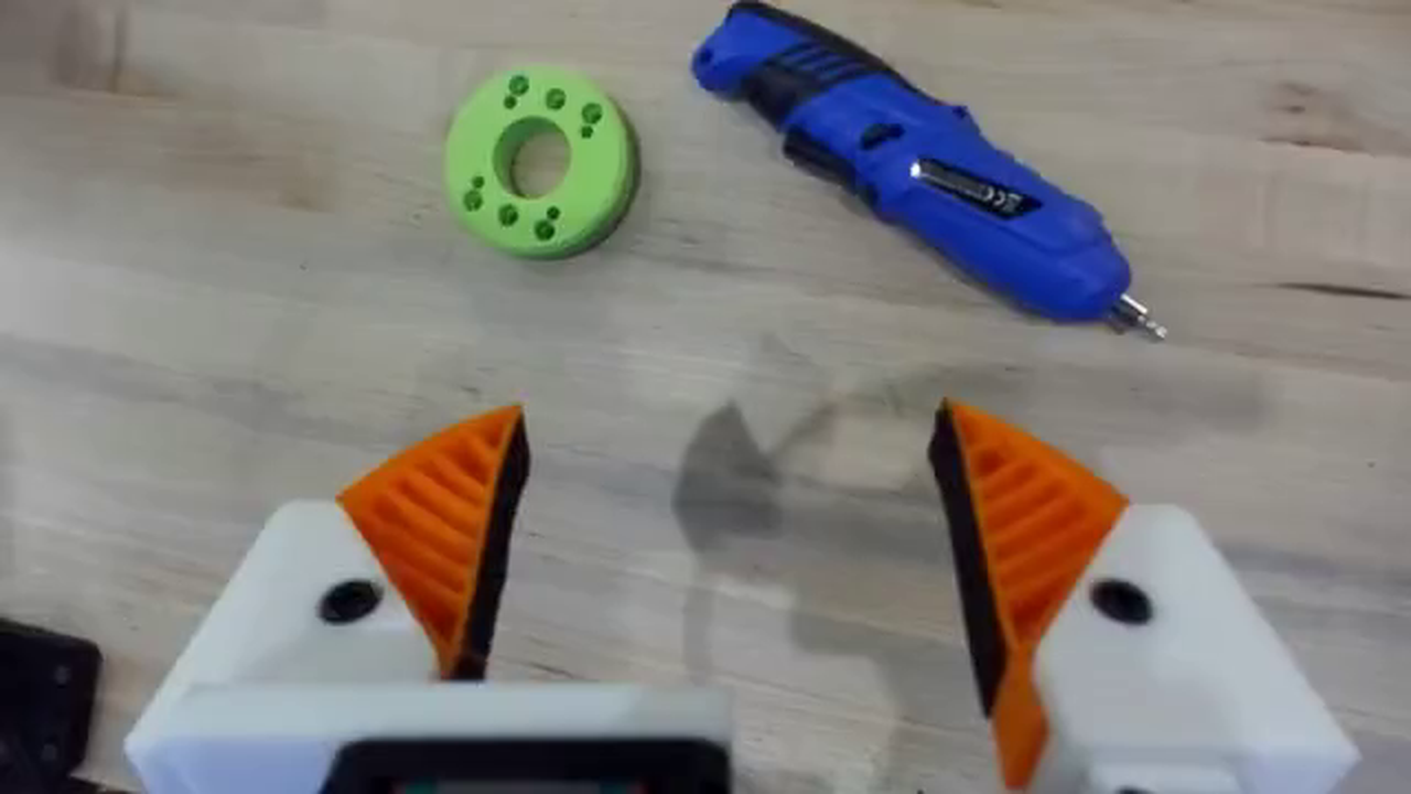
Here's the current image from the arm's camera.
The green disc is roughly 9.0 centimeters across.
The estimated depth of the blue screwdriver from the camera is 32.6 centimeters.
